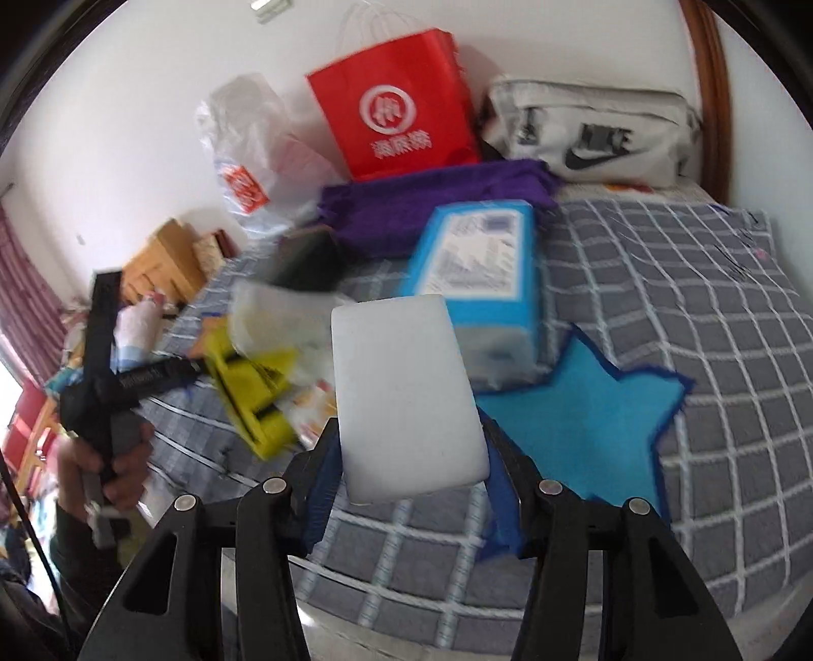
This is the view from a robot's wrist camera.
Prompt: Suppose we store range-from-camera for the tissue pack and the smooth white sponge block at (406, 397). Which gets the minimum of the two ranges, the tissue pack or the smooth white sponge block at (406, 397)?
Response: The smooth white sponge block.

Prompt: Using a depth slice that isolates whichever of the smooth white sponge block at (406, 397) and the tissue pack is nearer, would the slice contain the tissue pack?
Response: No.

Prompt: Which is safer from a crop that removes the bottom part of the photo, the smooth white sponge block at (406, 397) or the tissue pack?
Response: The tissue pack.

